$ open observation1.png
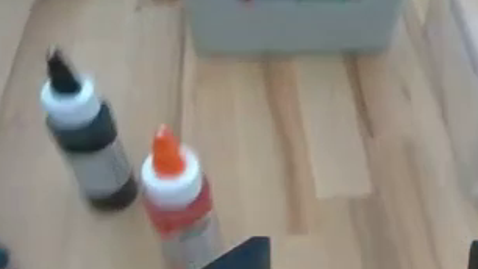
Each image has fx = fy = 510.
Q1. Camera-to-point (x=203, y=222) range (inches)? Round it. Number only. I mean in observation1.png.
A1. 11

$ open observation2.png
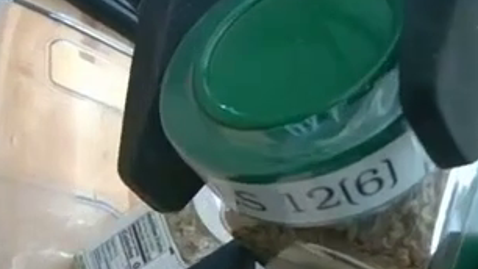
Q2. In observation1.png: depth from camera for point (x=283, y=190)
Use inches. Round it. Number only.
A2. 14

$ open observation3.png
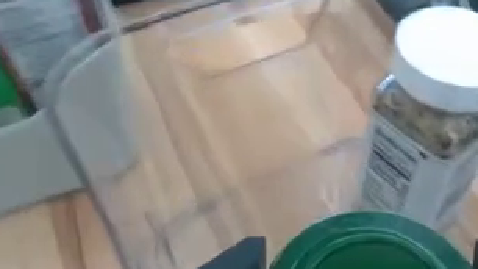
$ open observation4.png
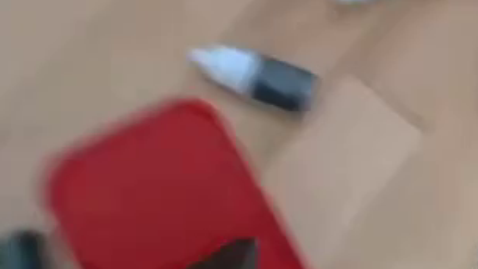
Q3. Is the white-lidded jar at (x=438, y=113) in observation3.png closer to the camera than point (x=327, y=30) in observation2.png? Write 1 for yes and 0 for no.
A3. 0

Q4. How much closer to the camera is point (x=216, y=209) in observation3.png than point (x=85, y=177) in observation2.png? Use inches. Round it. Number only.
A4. 3

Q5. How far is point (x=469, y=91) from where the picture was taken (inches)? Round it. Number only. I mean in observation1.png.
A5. 16

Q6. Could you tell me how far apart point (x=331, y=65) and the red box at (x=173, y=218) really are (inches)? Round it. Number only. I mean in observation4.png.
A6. 5

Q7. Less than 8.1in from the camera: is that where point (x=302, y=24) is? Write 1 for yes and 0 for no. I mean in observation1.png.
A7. 0

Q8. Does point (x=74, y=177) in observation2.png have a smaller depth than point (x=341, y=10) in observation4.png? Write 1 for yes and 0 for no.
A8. 0

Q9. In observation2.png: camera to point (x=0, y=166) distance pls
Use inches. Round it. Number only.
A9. 12

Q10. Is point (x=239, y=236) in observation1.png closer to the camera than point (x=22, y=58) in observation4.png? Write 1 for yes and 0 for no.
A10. 0

